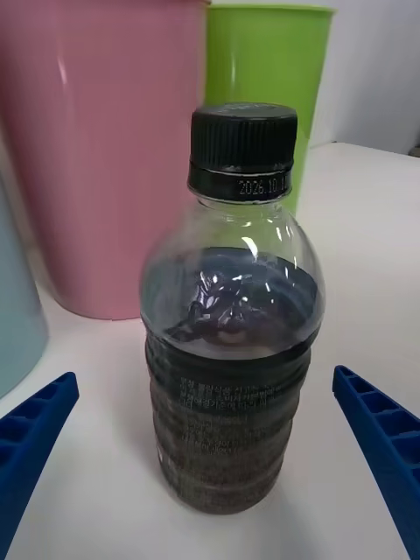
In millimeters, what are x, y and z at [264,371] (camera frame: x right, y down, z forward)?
(18, 29, 111)

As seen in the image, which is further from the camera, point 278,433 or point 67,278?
point 67,278

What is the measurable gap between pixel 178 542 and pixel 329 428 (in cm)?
10.6

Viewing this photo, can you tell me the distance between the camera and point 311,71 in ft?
0.970

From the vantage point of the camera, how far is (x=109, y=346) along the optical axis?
10.67 inches

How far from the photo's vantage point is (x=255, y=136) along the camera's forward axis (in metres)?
0.088

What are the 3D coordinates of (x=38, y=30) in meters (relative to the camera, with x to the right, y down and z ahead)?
(-0.084, -0.125, 0.169)

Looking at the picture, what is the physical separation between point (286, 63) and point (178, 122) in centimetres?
12.8

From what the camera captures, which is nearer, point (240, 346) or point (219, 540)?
point (240, 346)

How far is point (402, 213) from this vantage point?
1.552 feet

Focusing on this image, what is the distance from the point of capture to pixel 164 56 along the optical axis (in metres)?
0.192

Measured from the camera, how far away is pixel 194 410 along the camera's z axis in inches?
4.88

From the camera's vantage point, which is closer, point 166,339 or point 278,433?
point 166,339

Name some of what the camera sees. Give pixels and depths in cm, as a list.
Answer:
- bottle [232,323]: 10.2 cm
- lime green bin [267,78]: 28.1 cm
- pink bin [101,148]: 20.6 cm

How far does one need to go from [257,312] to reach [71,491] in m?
0.156

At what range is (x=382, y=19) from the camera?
71.1 centimetres

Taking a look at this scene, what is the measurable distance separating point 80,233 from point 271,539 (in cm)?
21.3

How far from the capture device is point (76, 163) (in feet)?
0.690
